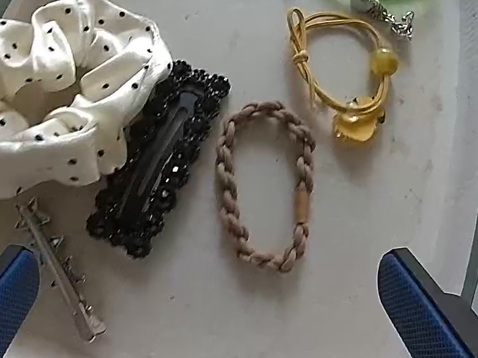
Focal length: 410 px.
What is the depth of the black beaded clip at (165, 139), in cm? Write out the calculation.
True size: about 7.9 cm
Opposite edges: (113, 246), (200, 69)
Size in pixels = sqrt((200 - 113)^2 + (246 - 69)^2) = 197 px
Distance = focal length * true size / size in pixels = 410 * 7.9 / 197 = 16.4 cm
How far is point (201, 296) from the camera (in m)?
0.15
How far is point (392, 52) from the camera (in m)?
0.16
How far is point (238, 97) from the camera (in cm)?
16.8
